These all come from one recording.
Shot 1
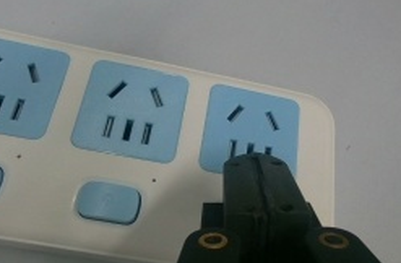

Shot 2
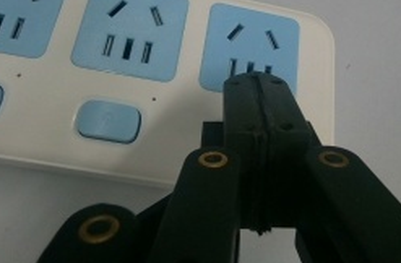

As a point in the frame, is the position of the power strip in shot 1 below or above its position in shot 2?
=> Below
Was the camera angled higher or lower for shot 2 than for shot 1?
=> Lower
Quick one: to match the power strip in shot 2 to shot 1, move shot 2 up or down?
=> Down
